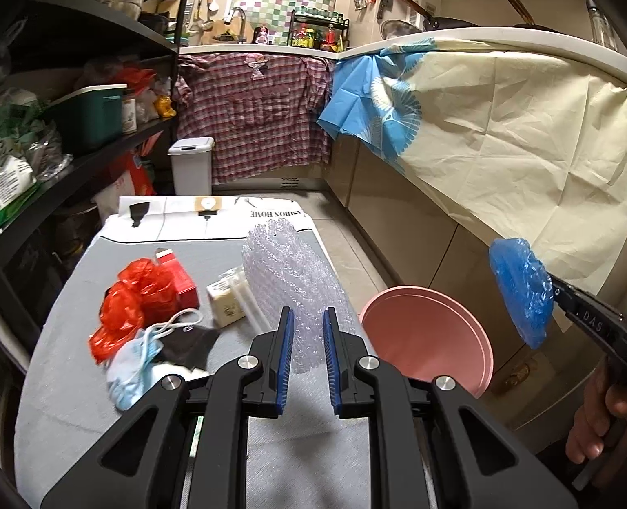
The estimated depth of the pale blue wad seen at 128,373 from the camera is 6.0 inches.
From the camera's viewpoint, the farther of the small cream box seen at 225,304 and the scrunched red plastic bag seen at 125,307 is the small cream box.
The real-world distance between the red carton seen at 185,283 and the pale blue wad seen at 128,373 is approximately 5.8 inches.
